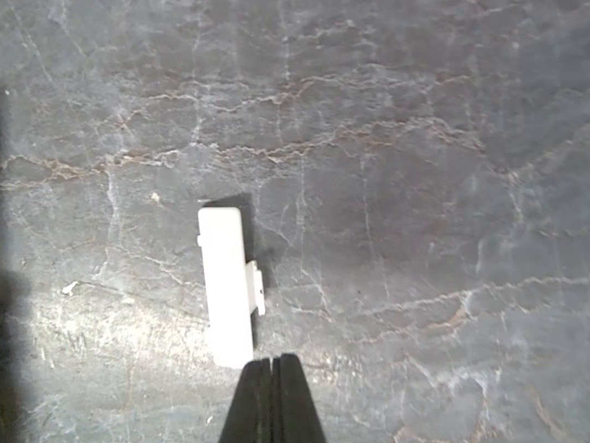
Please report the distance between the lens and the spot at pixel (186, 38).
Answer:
12.1 cm
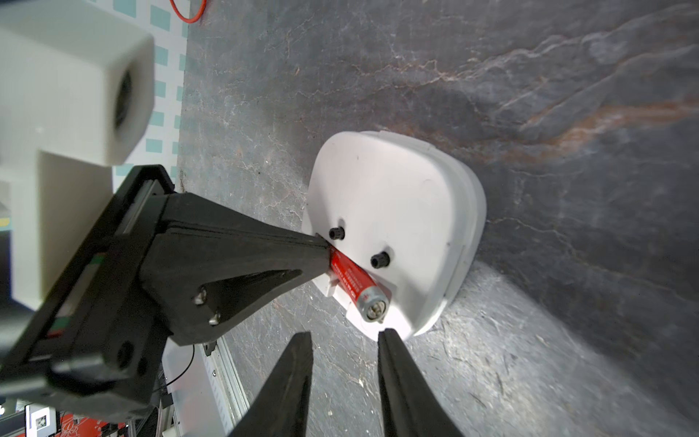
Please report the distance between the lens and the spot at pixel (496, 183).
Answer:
11.3 cm
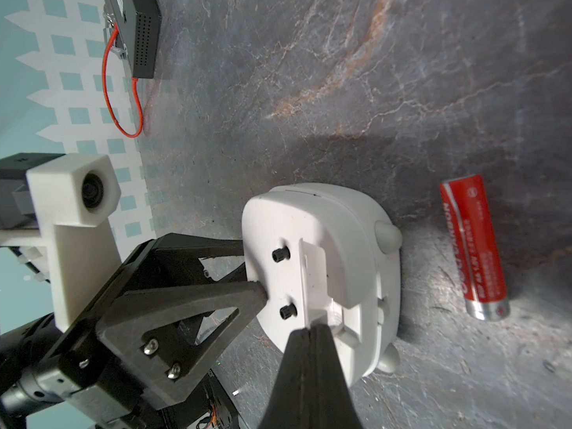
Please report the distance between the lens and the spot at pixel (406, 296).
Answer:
12.7 cm
